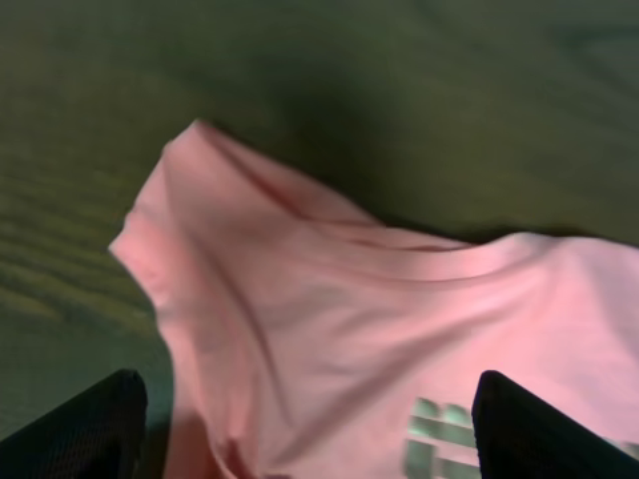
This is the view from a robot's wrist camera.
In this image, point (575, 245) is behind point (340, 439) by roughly 2 in.
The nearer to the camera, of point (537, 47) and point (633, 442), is point (633, 442).
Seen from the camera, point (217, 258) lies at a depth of 9 in.
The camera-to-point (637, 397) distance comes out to 10 in.
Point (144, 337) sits 8 in from the camera.
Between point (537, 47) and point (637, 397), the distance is 9 in.
